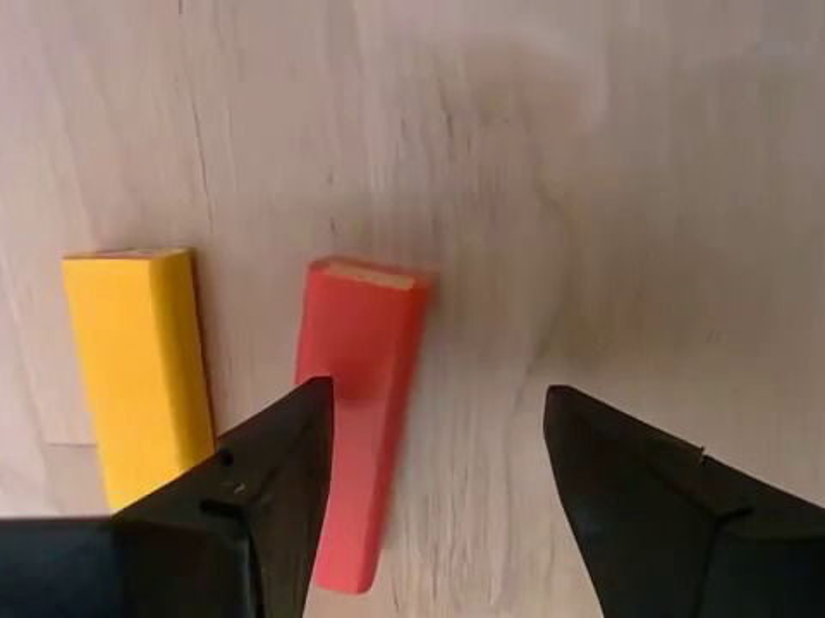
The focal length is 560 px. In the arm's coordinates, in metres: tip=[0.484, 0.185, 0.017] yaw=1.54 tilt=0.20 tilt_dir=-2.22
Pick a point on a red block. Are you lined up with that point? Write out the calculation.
Red block: pixel (358, 412)
Spot straight below the gripper: (461, 381)
Gap right in the picture ≈ -0.020 m
Gap up in the picture ≈ -0.004 m
Picture right, in the arm's axes = (cos(yaw), sin(yaw)) = (cos(1.54), sin(1.54)) = (0.031, 1.000)
Picture up, in the arm's axes = (-sin(yaw), cos(yaw)) = (-1.000, 0.031)
Move = gap right · picture right + gap up · picture up = -0.020 · (0.031, 1.000) + (-0.004) · (-1.000, 0.031) = (0.003, -0.020) m
New position = tip + move = (0.484, 0.185) + (0.003, -0.020) = (0.487, 0.165) m
Distance to move = √(0.003² + (-0.020)²) = 0.02022 m
Lined up (within 0.02 m)? 0.02022 ≥ 0.02, so no
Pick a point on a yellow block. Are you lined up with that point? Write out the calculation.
Yellow block: pixel (152, 371)
Spot straight below the gripper: (461, 381)
Gap right in the picture ≈ -0.064 m
Gap up in the picture ≈ 0.004 m
Picture right, in the arm's axes = (cos(yaw), sin(yaw)) = (cos(1.54), sin(1.54)) = (0.031, 1.000)
Picture up, in the arm's axes = (-sin(yaw), cos(yaw)) = (-1.000, 0.031)
Move = gap right · picture right + gap up · picture up = -0.064 · (0.031, 1.000) + 0.004 · (-1.000, 0.031) = (-0.006, -0.064) m
New position = tip + move = (0.484, 0.185) + (-0.006, -0.064) = (0.478, 0.121) m
Distance to move = √((-0.006)² + (-0.064)²) = 0.064 m
Lined up (within 0.02 m)? 0.064 ≥ 0.02, so no
